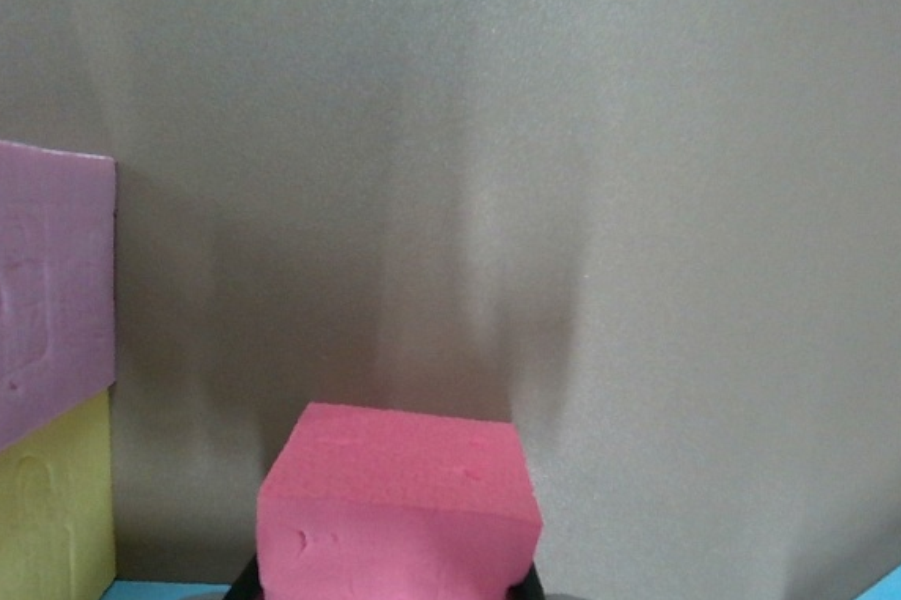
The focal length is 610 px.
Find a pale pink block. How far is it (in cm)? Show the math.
Pixel: (16, 214)
Edge pixels: (19, 145), (19, 438)
Size in the image = 438 - 145 = 293 px
True size ~ 6.1 cm
Depth = focal length * true size / size in the image = 610 * 6.1 / 293 = 12.7 cm
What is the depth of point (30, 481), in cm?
14.0
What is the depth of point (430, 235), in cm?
16.5
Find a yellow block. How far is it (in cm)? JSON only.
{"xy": [16, 525], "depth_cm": 13.7}
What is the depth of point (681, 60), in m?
0.157
